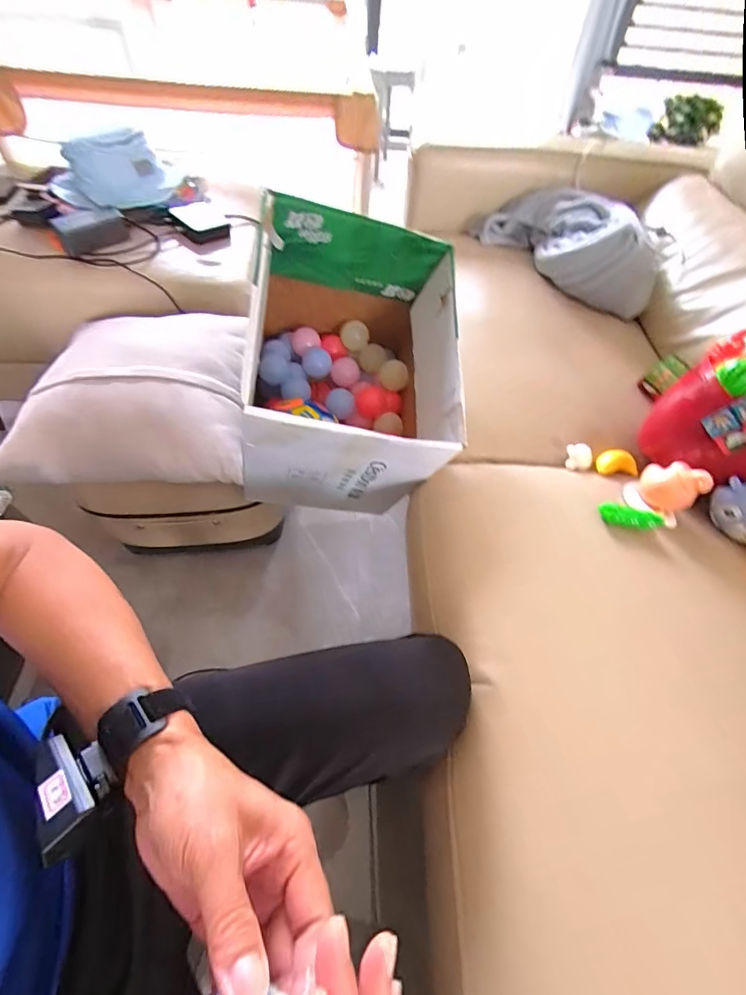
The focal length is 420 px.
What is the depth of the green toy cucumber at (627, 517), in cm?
57.5
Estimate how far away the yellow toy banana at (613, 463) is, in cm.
68.6
